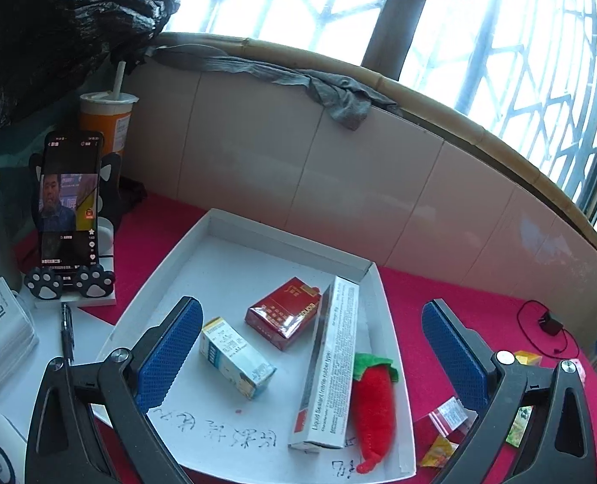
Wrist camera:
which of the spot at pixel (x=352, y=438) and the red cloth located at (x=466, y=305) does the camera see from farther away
red cloth located at (x=466, y=305)

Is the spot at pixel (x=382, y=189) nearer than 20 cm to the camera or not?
no

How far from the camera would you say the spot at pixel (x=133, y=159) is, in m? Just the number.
0.389

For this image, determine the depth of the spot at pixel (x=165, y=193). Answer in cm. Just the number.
42.0

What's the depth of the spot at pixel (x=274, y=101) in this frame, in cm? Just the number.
34.3

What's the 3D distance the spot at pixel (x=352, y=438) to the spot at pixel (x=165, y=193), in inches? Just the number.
17.6

